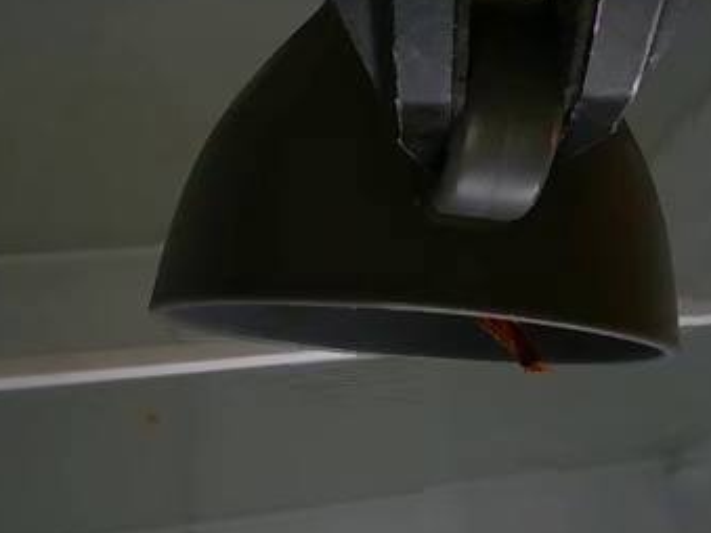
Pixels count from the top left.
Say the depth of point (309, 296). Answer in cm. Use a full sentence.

The range from the camera to point (309, 296) is 10.7 cm.

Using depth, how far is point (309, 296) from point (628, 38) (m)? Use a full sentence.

The distance from point (309, 296) to point (628, 38) is 0.051 m.

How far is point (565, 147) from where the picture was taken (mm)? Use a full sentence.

Point (565, 147) has a depth from the camera of 92 mm.

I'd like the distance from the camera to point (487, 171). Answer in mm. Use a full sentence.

From where the picture was taken, point (487, 171) is about 86 mm away.

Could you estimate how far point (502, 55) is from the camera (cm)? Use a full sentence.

Point (502, 55) appears at a camera distance of 8.1 cm.

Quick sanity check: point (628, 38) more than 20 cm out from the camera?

no

